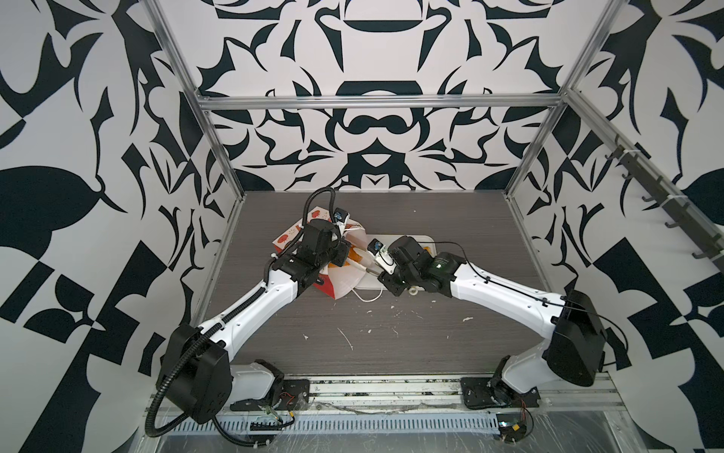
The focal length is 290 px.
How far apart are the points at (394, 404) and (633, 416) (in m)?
0.603
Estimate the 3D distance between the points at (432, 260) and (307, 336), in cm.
46.7
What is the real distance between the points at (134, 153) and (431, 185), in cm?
103.2
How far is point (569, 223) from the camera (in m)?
0.932
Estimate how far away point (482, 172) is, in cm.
120.1
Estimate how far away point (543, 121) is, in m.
1.014
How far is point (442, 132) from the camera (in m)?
1.068
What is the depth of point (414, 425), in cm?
71.2
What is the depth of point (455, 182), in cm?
125.1
